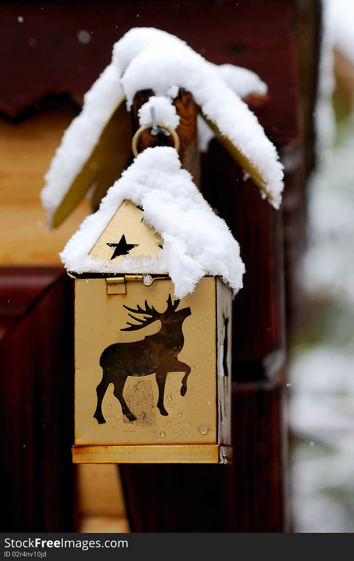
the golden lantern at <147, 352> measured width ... 85 millimeters
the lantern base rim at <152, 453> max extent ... 85 millimeters
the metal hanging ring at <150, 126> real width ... 26 millimeters
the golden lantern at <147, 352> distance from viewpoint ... 324 millimeters
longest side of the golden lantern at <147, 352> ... 154 millimeters
